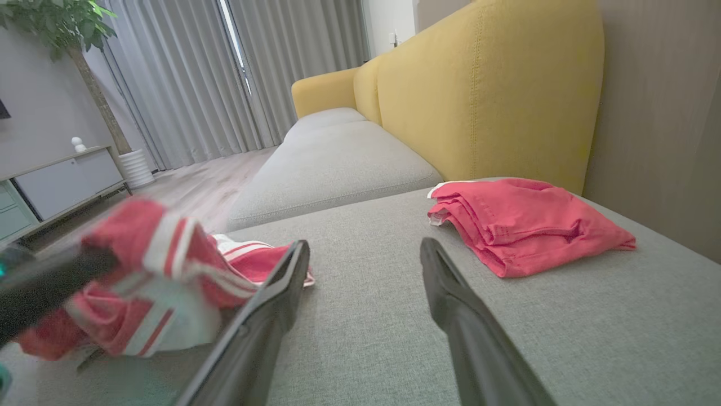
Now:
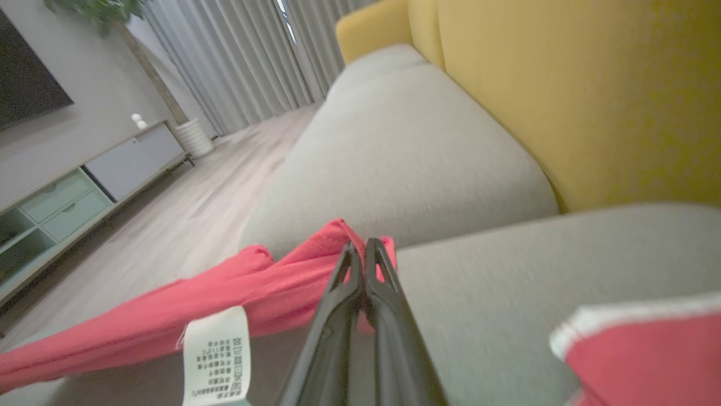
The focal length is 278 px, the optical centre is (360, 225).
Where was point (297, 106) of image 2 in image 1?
[247, 150]
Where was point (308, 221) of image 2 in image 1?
[288, 198]
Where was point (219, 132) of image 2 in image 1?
[160, 167]
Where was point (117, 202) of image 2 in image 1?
[43, 221]
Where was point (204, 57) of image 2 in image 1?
[157, 95]
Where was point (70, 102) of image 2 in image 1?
[7, 116]
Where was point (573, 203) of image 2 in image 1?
hidden
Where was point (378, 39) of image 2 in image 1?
[328, 101]
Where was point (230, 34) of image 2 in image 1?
[187, 78]
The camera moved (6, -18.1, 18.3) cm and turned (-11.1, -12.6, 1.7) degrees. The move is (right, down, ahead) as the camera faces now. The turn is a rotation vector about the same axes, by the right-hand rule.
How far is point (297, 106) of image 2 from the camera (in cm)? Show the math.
In image 1: (247, 150)
Lens distortion: small
With the camera's turn undone = (247, 150) rotated by (11.1, 12.6, -1.7) degrees = (305, 98)
Shift in x = 305 - 297 = 8 px, too small to triangulate
Depth by eye ≈ 341.3 cm
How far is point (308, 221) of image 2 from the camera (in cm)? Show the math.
In image 1: (288, 198)
Lens distortion: small
With the camera's turn undone = (288, 198) rotated by (11.1, 12.6, -1.7) degrees = (348, 145)
Shift in y = 145 - 221 = -76 px
Pixels from centre = 145 - 225 = -80 px
Depth = (focal length * move down - pixels from centre * move ahead) / shift = (278 * (-18.1) - (-80) * 18.3) / (-76) = (-5031.8 - (-1464)) / (-76) = -3567.8 / (-76) = 46.9 cm
